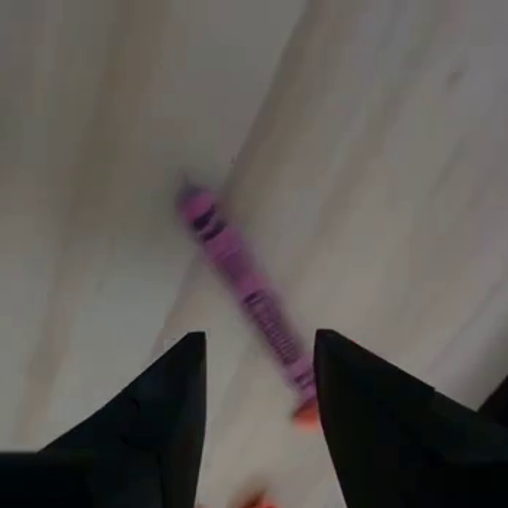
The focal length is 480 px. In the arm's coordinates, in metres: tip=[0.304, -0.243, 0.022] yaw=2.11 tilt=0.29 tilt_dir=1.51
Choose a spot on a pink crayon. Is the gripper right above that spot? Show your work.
Pink crayon: at (218, 236)
Where the gripper would land: (230, 285)
Error right in the image ≈ -0.003 m
Error up in the image ≈ 0.016 m
Image right, in the arm's axes = (cos(yaw), sin(yaw)) = (cos(2.11), sin(2.11)) = (-0.513, 0.858)
Image up, in the arm's axes = (-sin(yaw), cos(yaw)) = (-0.858, -0.513)
Move = error right · image right + error up · image up = -0.003 · (-0.513, 0.858) + 0.016 · (-0.858, -0.513) = (-0.012, -0.011) m
Target = tip + move = (0.304, -0.243) + (-0.012, -0.011) = (0.292, -0.254) m
Length of the move = √((-0.012)² + (-0.011)²) = 0.016 m
Lined up (within 0.02 m)? 0.016 < 0.02, so yes
